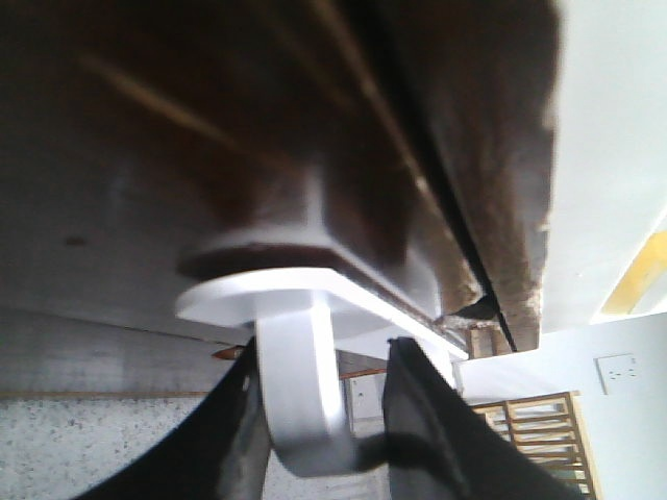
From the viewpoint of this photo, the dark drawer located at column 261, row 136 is 5.2 centimeters away.
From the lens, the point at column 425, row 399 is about 8.6 centimeters away.
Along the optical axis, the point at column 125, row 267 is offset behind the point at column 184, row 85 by 3.3 centimeters.
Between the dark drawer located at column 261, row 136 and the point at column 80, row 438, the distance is 23.9 centimeters.
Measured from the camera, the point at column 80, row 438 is 23.8 centimeters away.
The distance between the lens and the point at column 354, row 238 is 8.2 centimeters.
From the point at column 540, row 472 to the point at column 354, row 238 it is 4.1 centimeters.
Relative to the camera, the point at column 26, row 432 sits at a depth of 21.4 centimeters.
